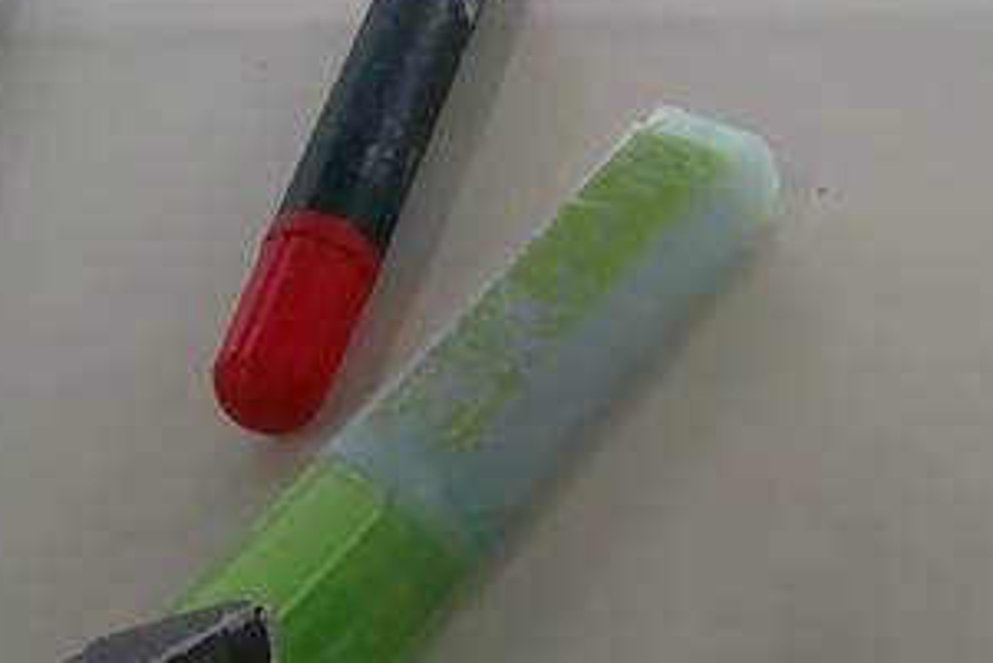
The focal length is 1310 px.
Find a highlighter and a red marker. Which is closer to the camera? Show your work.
Highlighter: at (357, 555), depth ≈ 15.6 cm
Red marker: at (334, 222), depth ≈ 18.7 cm
Depths: 15.6 < 18.7
Closer: highlighter
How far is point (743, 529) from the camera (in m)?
0.165
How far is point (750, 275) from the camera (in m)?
0.186
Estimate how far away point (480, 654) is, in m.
0.165
